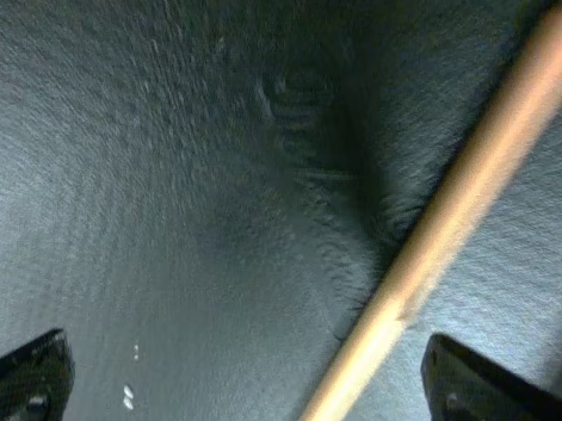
camera-to-pixel (34, 85) distance: 4 in
range to pixel (135, 42): 4 in
the wooden chopstick near (461, 200) z-depth: 4 in
estimated depth of pixel (394, 193): 4 in
